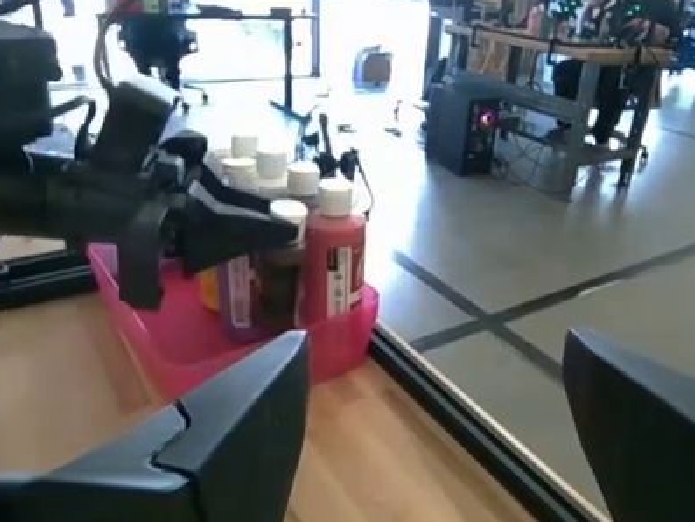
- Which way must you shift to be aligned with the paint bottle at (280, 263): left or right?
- left
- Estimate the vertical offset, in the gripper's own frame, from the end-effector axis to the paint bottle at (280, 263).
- down by 11.9 cm
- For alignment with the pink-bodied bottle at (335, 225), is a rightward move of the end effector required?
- no
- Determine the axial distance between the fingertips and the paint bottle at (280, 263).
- 36.3 cm
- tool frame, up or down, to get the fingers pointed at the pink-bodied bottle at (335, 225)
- down
